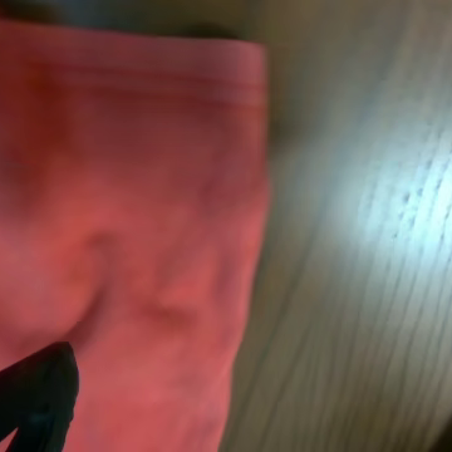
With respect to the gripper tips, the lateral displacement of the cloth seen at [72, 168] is seven centimetres left.
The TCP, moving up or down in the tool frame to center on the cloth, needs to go three centimetres up.
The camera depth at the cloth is fifteen centimetres.
